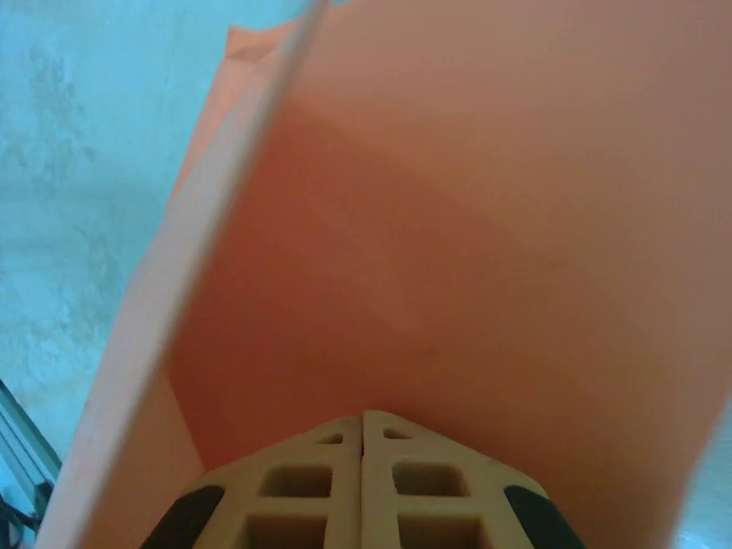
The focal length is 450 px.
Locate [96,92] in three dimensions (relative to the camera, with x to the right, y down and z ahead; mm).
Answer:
(-185, -124, 309)

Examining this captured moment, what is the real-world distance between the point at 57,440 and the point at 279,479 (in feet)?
1.567

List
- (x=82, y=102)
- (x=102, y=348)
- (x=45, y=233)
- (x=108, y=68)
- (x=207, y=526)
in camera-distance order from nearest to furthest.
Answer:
(x=207, y=526)
(x=108, y=68)
(x=82, y=102)
(x=102, y=348)
(x=45, y=233)

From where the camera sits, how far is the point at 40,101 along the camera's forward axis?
14.69 inches

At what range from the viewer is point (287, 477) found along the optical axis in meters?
0.073

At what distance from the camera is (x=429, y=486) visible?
7.4 cm

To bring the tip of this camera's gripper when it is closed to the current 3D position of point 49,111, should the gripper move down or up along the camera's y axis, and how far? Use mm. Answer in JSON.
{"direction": "up", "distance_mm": 164}

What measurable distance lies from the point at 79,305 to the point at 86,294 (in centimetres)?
1.9

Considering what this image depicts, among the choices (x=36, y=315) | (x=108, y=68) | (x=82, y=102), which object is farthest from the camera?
(x=36, y=315)

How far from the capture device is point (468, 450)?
75mm

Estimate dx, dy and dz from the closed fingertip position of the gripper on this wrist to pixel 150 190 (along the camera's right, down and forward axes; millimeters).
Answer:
(-133, -84, 184)

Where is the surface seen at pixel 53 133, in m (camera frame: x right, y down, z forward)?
(-0.252, -0.113, 0.363)

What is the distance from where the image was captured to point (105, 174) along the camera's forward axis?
31.3 centimetres

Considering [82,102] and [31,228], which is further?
[31,228]

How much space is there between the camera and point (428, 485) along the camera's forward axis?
0.073 metres

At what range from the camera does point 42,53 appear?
1.180 ft

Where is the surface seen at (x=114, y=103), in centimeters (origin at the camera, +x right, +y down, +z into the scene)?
(-16.4, -11.1, 29.5)

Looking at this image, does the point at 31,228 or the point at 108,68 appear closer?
the point at 108,68

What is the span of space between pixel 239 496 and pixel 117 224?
298mm

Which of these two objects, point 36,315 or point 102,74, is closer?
point 102,74

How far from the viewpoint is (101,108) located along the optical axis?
308mm

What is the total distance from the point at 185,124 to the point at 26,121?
0.255 metres

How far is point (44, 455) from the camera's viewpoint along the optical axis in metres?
0.465

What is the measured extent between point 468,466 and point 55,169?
0.419 meters

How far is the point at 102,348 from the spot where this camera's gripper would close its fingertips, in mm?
326

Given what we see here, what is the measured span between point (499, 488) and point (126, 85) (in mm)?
316

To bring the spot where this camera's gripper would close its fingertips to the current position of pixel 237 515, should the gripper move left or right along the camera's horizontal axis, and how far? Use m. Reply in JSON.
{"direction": "left", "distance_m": 0.017}
